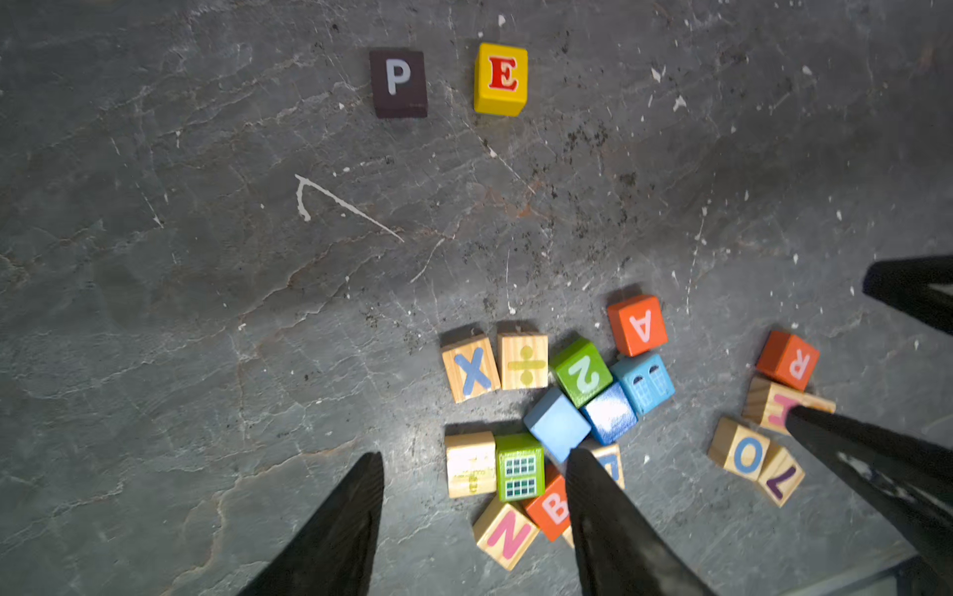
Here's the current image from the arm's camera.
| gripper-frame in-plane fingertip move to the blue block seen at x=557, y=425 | 5.1cm to the right and 7.8cm down |
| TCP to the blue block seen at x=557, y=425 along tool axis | 8.5cm |
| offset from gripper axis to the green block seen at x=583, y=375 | 6.8cm to the right and 5.3cm down |
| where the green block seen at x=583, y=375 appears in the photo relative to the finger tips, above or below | above |
